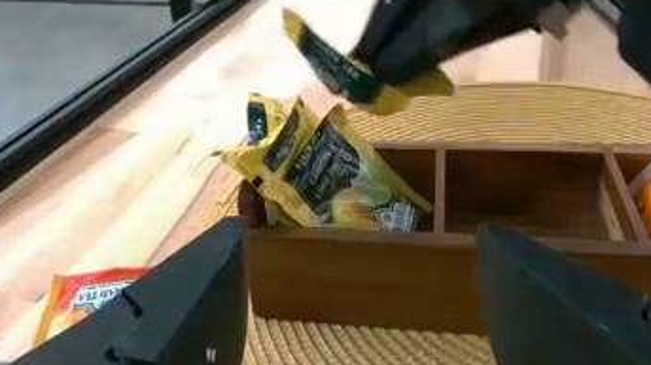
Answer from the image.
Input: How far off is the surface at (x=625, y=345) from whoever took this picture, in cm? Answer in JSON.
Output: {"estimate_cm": 6.8}
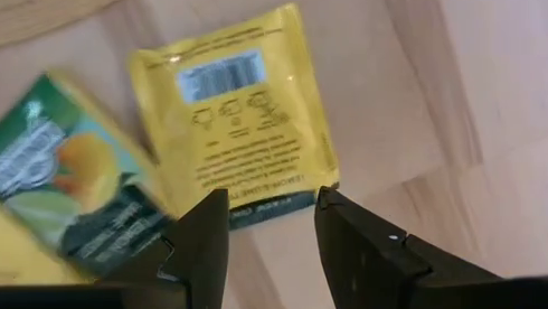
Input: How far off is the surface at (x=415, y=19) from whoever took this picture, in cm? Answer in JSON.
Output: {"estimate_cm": 15.3}
